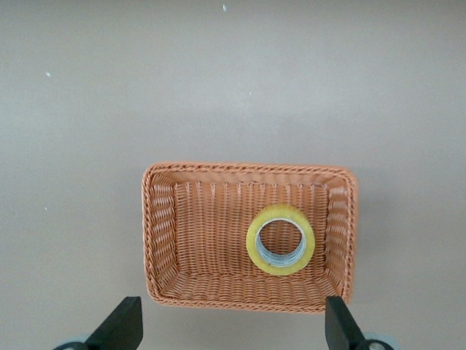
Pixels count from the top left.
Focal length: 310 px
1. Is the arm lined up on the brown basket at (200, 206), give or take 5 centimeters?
Nope
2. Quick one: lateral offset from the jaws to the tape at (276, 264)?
4.6 centimeters right
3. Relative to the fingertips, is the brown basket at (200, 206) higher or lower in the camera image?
Higher
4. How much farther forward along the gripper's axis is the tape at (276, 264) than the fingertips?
34.4 centimeters
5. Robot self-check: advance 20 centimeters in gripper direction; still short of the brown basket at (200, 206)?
Yep
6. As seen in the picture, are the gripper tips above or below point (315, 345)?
Above
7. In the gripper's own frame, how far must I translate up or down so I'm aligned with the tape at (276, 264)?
9.9 centimeters down
